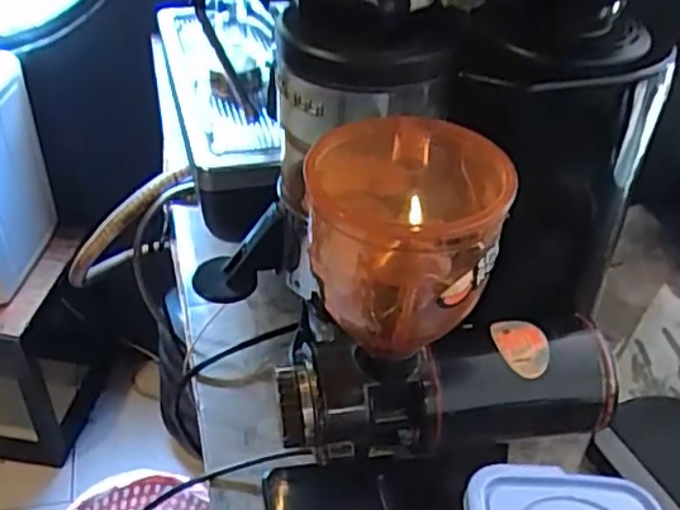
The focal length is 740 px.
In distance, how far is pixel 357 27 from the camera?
0.449 meters

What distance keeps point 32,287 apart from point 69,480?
1.609 ft

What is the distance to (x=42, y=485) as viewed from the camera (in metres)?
1.648

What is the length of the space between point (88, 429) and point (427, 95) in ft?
4.954

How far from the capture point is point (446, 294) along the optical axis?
1.199 ft

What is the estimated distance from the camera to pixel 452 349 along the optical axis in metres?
0.489

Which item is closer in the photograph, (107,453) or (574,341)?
(574,341)

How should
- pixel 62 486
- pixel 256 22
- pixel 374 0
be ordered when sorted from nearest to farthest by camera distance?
1. pixel 374 0
2. pixel 256 22
3. pixel 62 486

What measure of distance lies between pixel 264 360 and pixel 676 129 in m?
0.500

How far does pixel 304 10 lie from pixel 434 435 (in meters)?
0.282

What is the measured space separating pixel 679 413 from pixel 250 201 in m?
0.429

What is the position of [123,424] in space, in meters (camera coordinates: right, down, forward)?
(-0.534, 0.418, 1.761)

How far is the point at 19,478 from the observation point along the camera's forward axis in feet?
5.445

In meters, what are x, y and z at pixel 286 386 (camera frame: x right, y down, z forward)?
(-0.034, 0.083, 0.459)

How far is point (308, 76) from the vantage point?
465 mm

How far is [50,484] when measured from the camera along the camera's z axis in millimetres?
1654

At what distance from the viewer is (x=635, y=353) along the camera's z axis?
961 mm

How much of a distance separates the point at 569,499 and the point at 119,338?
1516 mm

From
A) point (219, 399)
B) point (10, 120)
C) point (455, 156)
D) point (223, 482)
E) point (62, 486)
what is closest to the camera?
point (455, 156)

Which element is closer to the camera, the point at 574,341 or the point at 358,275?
the point at 358,275

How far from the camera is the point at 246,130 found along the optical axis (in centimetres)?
78.8

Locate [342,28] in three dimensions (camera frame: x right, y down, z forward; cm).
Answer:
(0.1, -13.5, 44.9)

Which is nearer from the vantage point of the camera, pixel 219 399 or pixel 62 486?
pixel 219 399
